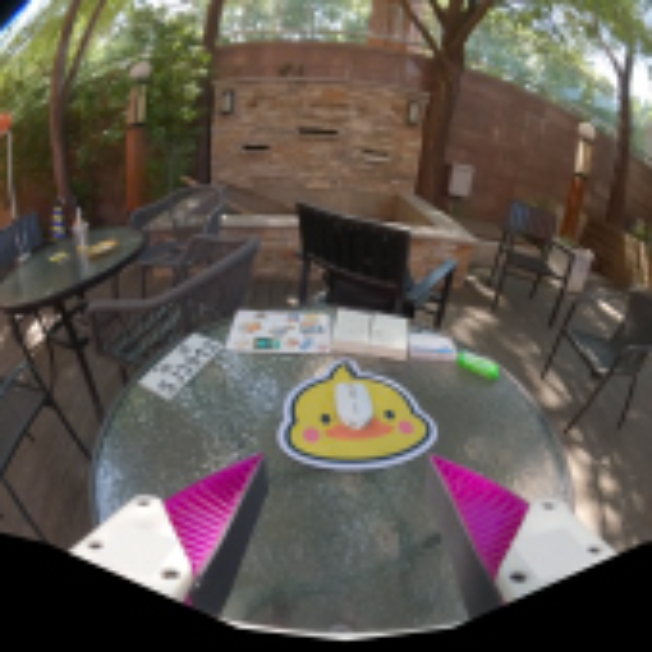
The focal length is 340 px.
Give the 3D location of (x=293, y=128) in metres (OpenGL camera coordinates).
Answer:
(-0.424, 2.386, -3.540)

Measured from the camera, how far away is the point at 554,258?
2677 millimetres

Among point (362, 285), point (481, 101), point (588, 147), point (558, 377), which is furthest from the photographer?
point (481, 101)

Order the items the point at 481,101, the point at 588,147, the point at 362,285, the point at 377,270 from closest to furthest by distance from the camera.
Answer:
1. the point at 377,270
2. the point at 362,285
3. the point at 588,147
4. the point at 481,101

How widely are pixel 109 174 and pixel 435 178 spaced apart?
4.238 meters

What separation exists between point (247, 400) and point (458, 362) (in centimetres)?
42.7

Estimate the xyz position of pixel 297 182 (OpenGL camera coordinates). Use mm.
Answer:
(-375, 1794, -3917)

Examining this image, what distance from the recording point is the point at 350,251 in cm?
119.2

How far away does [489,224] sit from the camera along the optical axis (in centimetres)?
429.6

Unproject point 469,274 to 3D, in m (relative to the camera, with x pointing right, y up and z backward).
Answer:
(1.408, 0.521, -3.072)

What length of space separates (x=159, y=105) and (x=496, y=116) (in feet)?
14.177

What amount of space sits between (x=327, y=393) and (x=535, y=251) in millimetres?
3950

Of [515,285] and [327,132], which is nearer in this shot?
[515,285]

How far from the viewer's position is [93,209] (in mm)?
3518

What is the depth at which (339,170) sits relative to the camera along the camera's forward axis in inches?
152.35

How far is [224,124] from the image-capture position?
3419 millimetres

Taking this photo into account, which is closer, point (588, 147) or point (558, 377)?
point (558, 377)

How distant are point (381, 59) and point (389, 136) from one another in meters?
1.111

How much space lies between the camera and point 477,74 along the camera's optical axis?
323.2cm

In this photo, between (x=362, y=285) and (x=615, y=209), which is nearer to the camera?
(x=362, y=285)

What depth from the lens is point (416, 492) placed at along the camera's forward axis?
40.5cm

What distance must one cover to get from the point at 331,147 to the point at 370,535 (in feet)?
13.604

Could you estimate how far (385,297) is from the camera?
1.256 meters
